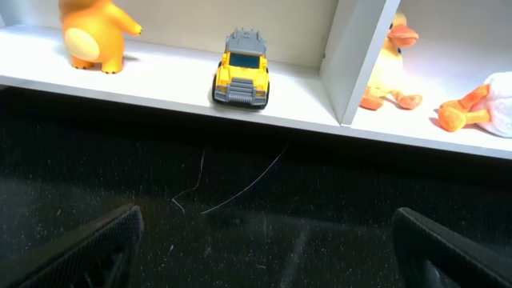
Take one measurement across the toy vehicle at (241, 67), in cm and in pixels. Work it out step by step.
Real size ≈ 5.2 cm
Edge pixels: (219, 64), (267, 71)
Size in pixels = √((267 - 219)² + (71 - 64)²) = 49 px
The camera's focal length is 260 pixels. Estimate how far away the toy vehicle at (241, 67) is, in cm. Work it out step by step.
Distance = focal length × real size / size in pixels = 260 × 5.2 / 49 = 27.6 cm
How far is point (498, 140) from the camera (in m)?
0.310
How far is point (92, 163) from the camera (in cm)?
32.4
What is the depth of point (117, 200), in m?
0.283
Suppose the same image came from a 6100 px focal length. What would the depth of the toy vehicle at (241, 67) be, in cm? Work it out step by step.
Distance = focal length × real size / size in pixels = 6100 × 5.2 / 49 = 647.3 cm
